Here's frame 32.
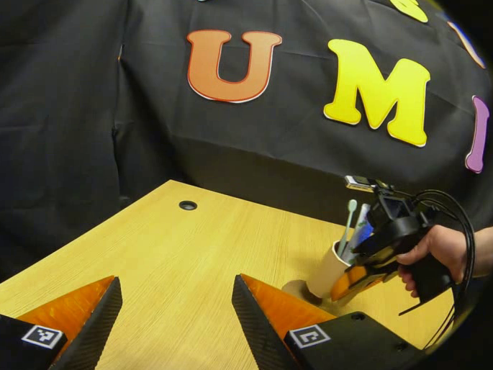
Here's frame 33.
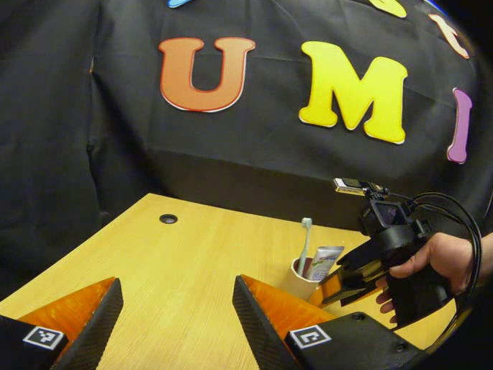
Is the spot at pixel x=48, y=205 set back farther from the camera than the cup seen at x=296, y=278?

yep

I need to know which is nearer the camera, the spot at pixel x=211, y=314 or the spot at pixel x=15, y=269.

spot at pixel x=211, y=314

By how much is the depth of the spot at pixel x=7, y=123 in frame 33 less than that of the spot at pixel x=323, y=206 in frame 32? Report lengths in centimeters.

35.6

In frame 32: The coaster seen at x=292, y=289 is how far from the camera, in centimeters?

38.8

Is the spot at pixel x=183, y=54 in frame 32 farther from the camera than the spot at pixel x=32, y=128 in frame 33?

yep

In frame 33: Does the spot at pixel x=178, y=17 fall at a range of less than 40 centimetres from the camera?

nope

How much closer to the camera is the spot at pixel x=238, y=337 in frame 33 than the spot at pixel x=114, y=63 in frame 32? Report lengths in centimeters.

28.0

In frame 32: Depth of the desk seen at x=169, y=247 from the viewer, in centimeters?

42.5

